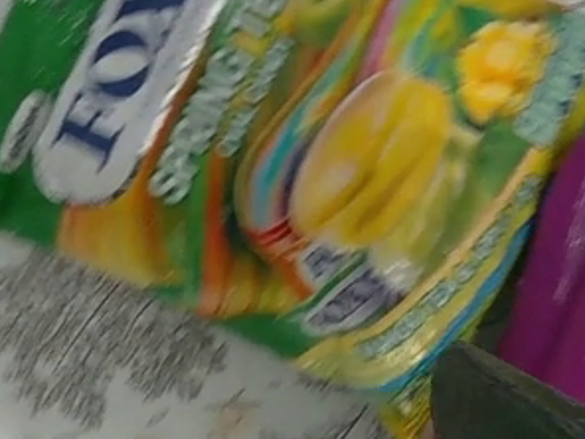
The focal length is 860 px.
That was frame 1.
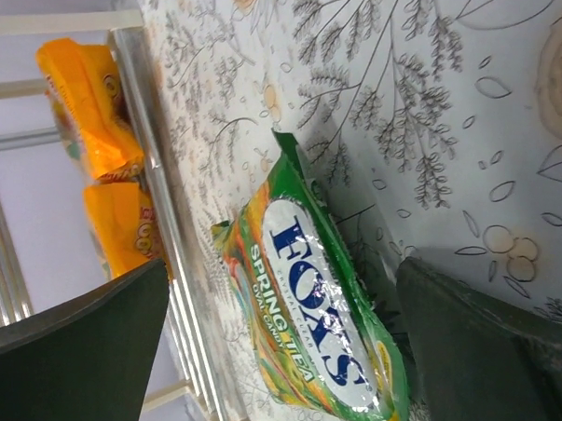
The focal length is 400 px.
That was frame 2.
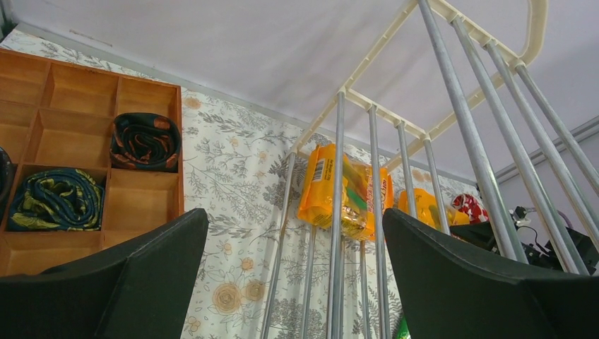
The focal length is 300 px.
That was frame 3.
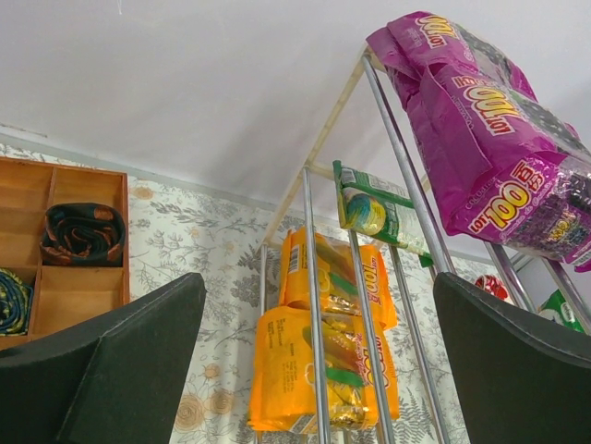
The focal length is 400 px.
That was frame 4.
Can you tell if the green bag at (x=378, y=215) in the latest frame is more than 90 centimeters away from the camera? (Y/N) N
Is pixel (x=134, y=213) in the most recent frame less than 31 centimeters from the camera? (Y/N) N
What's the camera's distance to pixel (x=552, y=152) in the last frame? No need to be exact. roughly 22 centimeters
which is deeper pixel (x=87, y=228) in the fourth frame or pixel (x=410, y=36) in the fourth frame pixel (x=87, y=228) in the fourth frame
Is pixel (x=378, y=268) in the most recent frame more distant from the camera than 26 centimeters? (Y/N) Y
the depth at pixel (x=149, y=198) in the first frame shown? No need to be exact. roughly 24 centimeters
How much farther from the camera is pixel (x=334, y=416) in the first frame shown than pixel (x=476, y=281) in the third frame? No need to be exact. 19 centimeters
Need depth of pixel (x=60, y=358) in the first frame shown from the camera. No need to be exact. roughly 26 centimeters
